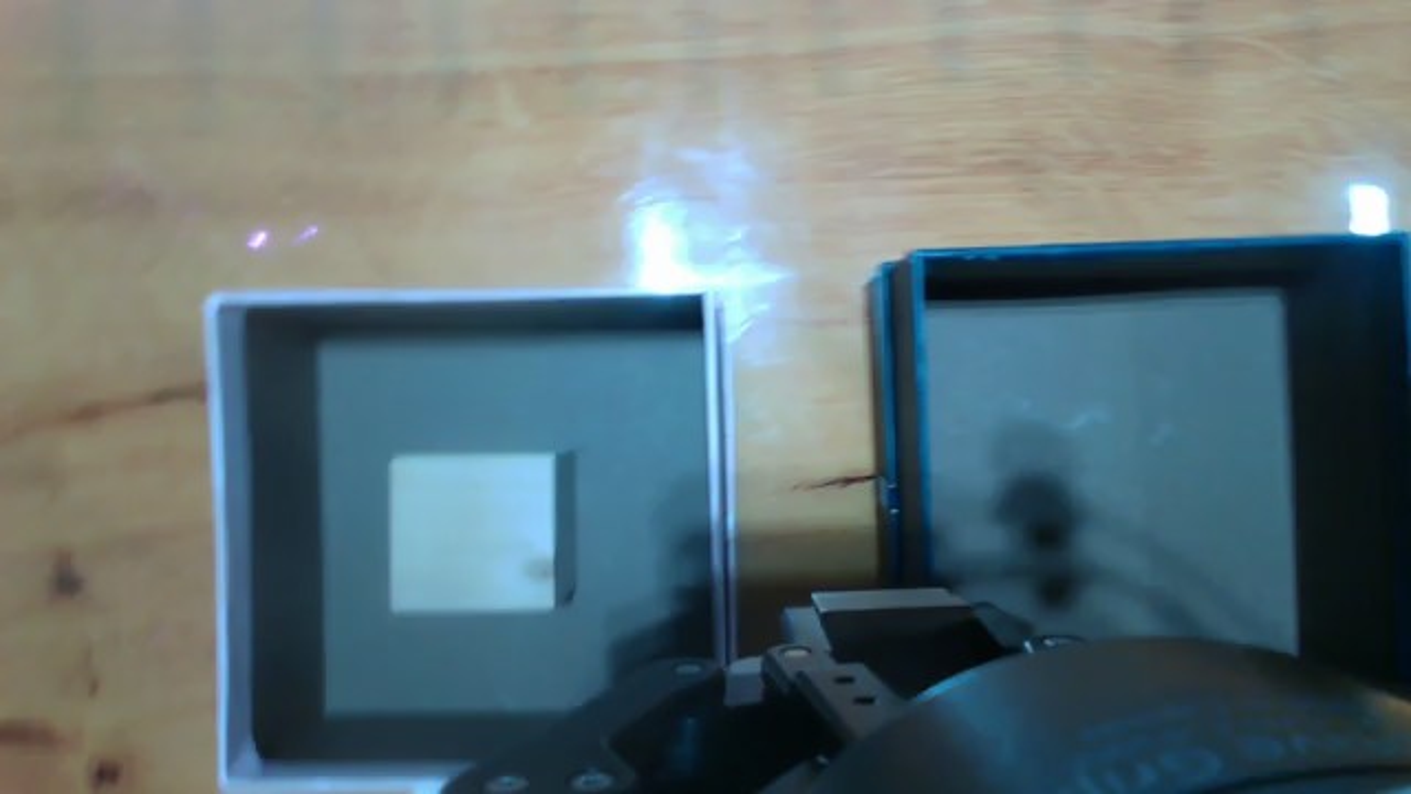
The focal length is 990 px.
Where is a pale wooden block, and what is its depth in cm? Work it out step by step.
Position in the image: (472, 499)
Endpoints: (391, 533), (554, 533)
Apparent span = 554 - 391 = 163 px
Real span ~ 5.0 cm
Distance = focal length * real span / apparent span = 990 * 5.0 / 163 = 30.4 cm
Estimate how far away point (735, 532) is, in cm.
36.6
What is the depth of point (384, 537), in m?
0.354
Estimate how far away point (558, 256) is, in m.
0.361
